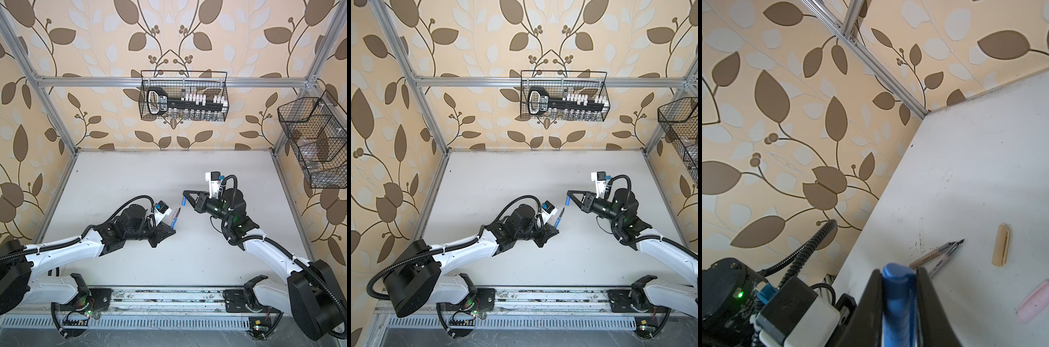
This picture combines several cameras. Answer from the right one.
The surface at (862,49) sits 737 millimeters from the camera.
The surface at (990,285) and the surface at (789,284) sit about 267 millimeters from each other.
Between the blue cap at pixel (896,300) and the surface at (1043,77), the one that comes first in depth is the blue cap at pixel (896,300).
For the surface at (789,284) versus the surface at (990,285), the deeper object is the surface at (990,285).
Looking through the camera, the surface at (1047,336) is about 193 millimeters away.
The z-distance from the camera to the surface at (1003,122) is 406 millimeters.
